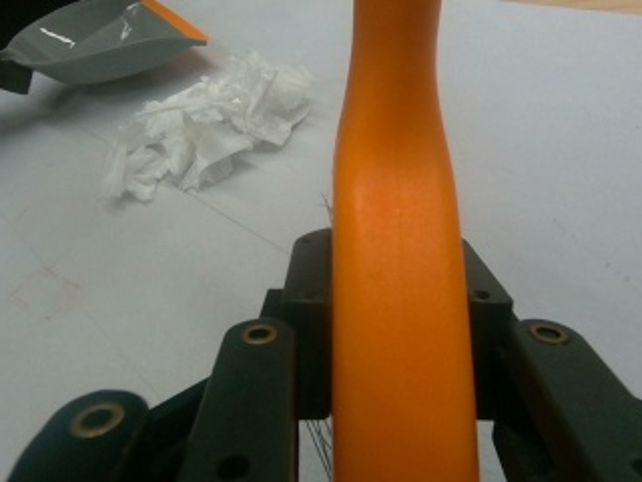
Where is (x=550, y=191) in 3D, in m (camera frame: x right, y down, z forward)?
(0.123, -0.026, 0.228)

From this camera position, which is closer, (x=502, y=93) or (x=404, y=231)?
(x=404, y=231)

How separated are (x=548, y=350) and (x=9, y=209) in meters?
0.380

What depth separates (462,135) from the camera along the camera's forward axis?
0.272 meters

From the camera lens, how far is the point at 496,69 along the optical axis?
0.309m

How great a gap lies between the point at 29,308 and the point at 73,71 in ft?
0.730

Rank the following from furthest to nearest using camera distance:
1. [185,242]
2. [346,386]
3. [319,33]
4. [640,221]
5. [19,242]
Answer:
[319,33] > [19,242] > [185,242] > [640,221] > [346,386]

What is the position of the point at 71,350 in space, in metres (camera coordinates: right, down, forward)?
(-0.132, 0.058, 0.235)

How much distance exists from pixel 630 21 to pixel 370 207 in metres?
0.355

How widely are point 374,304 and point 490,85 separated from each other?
0.279 meters

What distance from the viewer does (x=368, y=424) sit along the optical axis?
0.065m

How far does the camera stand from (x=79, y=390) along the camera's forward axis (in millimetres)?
218

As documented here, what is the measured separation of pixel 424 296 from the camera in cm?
7.1

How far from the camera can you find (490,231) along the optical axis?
8.73 inches

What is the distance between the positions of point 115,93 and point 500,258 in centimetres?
37.7

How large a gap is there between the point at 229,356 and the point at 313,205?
0.200 metres

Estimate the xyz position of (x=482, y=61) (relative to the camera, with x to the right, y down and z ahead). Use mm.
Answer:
(121, -134, 319)

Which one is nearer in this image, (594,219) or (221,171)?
(594,219)

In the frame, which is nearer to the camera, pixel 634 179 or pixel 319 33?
pixel 634 179

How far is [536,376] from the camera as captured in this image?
6.1 cm

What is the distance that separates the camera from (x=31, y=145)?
1.272ft

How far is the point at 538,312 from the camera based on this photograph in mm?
189

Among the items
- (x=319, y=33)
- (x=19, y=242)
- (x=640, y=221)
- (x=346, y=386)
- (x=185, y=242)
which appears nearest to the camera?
(x=346, y=386)
